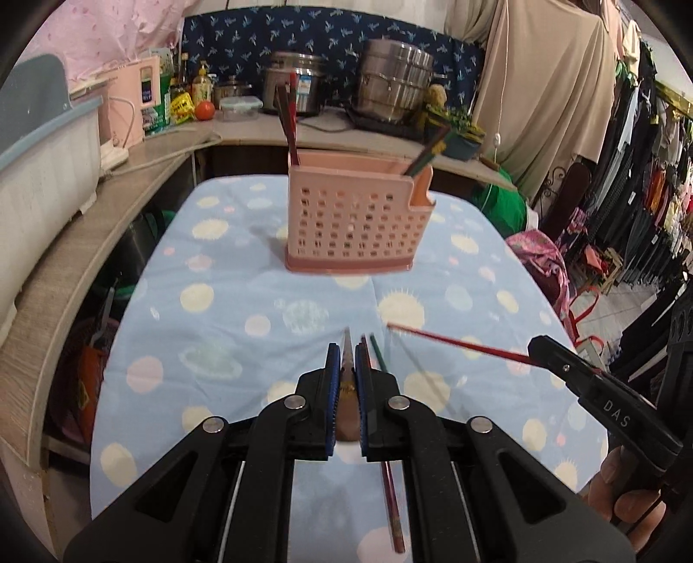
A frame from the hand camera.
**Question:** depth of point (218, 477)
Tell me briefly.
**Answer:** Approximately 0.050 metres.

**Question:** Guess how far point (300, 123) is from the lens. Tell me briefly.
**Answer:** Around 0.763 metres.

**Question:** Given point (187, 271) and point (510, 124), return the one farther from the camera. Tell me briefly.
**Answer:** Point (510, 124) sits farther back.

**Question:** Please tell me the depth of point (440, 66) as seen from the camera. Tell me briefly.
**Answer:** About 0.906 metres.

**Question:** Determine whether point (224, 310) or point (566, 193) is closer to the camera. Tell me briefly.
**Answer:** Point (224, 310), by the look of it.

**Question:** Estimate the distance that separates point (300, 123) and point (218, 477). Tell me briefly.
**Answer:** About 0.922 metres, straight-line.

